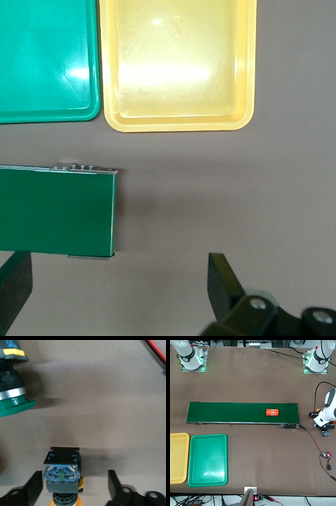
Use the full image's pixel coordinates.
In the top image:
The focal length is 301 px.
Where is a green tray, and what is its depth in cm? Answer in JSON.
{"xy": [25, 40], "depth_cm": 54.6}
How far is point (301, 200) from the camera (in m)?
0.577
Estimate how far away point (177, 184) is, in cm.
57.8
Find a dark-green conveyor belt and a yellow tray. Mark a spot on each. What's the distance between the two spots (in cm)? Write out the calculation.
Dark-green conveyor belt: pixel (0, 208), depth ≈ 51.8 cm
Yellow tray: pixel (175, 40), depth ≈ 54.0 cm
Gap across the image ≈ 42.7 cm
Depth gap = 54.0 - 51.8 = 2.2 cm
Distance = sqrt(gap across the image^2 + depth gap^2) = sqrt(42.7^2 + 2.2^2) = 42.8 cm
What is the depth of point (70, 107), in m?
0.561
